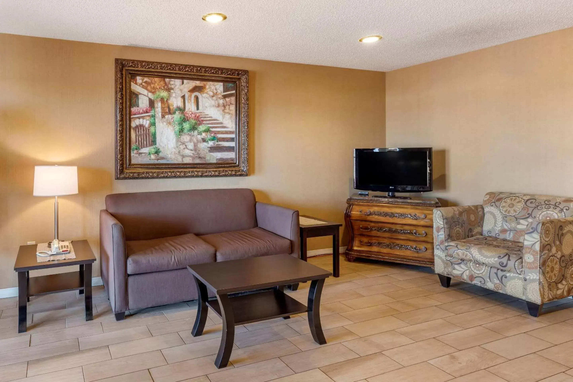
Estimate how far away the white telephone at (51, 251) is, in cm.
327.3
